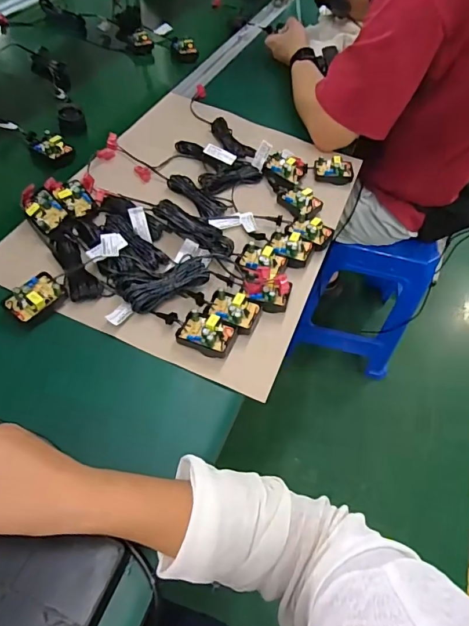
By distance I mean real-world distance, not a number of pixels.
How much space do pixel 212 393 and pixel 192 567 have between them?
0.16m

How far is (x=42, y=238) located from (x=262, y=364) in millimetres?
300

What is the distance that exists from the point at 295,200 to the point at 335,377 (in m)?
0.97

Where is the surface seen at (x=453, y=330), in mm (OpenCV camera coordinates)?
(752, 61, 1540)

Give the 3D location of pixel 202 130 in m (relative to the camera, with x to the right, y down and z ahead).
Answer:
(-0.054, -0.305, 0.740)

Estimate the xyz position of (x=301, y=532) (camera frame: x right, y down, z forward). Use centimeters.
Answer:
(5.2, 17.0, 35.0)

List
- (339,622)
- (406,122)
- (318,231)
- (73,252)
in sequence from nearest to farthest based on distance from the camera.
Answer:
1. (339,622)
2. (73,252)
3. (318,231)
4. (406,122)

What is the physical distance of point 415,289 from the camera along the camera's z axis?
117.6 cm

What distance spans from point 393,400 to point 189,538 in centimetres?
130.6

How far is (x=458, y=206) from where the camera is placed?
104.6 centimetres

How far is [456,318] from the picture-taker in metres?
1.56

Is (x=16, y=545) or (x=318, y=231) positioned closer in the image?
(x=16, y=545)

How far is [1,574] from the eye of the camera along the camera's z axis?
32.2 centimetres

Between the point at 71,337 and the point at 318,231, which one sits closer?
the point at 71,337

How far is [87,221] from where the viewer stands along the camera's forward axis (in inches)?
22.03

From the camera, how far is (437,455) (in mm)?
1376

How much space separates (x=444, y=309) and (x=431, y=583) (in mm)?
1501

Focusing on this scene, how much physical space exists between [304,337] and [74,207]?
0.86 meters

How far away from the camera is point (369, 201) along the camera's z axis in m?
0.97

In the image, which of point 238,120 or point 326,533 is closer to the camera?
point 326,533

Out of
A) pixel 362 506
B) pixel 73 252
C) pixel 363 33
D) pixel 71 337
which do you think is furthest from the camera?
pixel 362 506

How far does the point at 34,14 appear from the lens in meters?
0.95

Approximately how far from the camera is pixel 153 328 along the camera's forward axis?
492 mm
